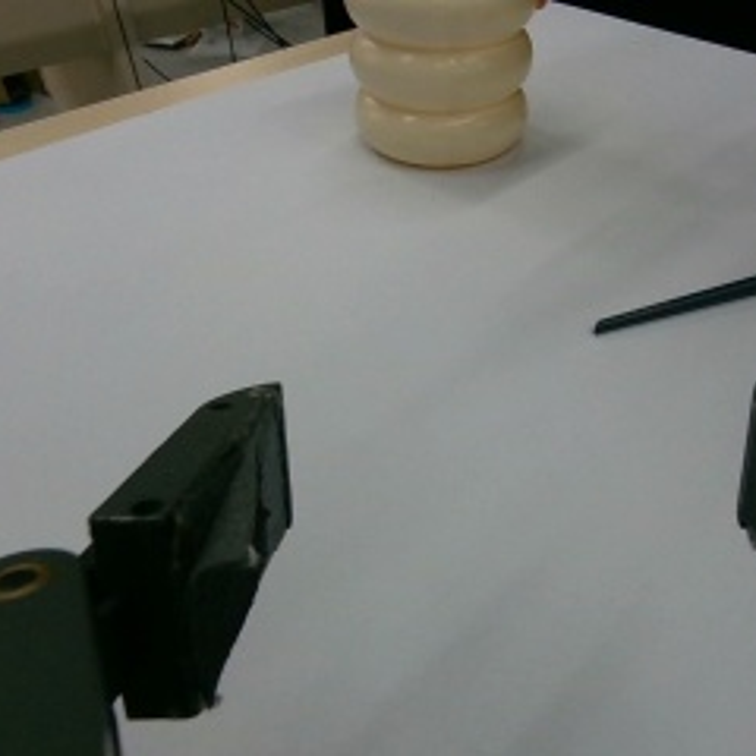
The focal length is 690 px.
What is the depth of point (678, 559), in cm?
21.3
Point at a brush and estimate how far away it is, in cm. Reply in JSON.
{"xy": [741, 288], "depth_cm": 30.7}
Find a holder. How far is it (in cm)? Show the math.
Location: (442, 80)
Edge pixels: (357, 85), (524, 85)
Apparent size = 524 − 357 = 167 px
Physical size ≈ 9.2 cm
Depth = focal length × physical size / apparent size = 690 × 9.2 / 167 = 38.0 cm
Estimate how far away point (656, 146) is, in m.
0.423
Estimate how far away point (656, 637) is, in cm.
19.4
